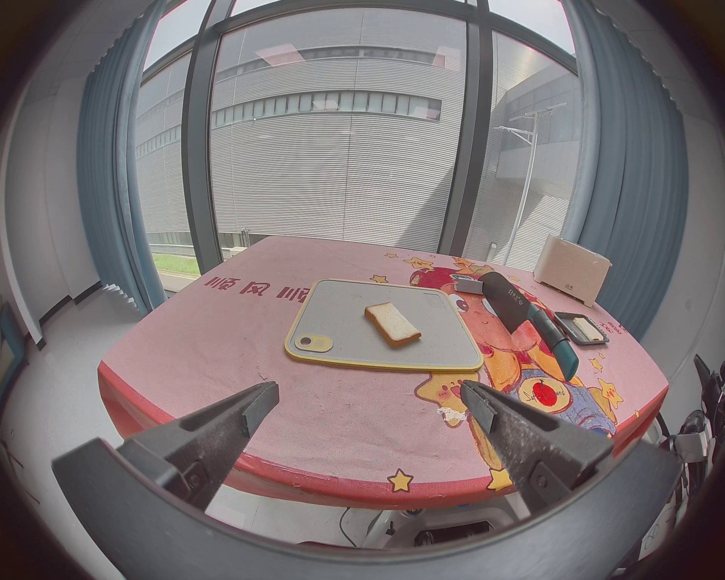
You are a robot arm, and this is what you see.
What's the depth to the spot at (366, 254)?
535 millimeters

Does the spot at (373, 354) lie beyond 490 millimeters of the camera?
no

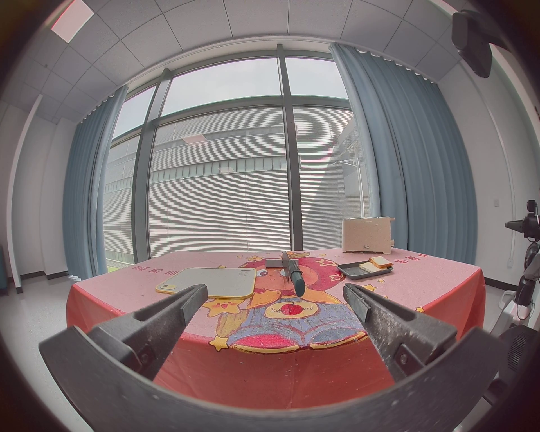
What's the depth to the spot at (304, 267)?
476 millimeters

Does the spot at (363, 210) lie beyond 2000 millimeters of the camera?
no

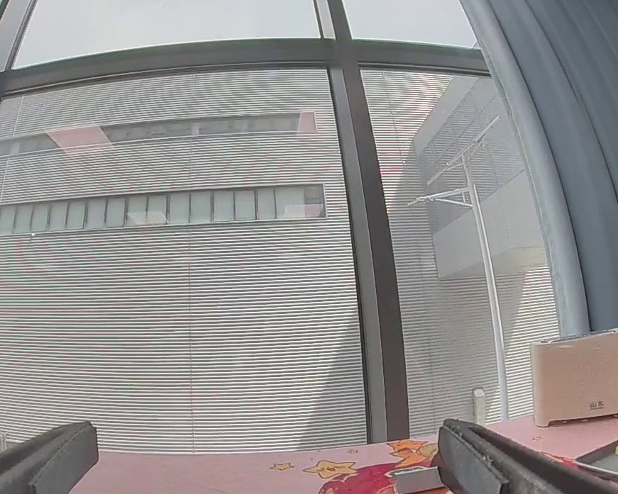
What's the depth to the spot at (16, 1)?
1194 millimeters

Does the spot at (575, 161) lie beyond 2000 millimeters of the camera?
no

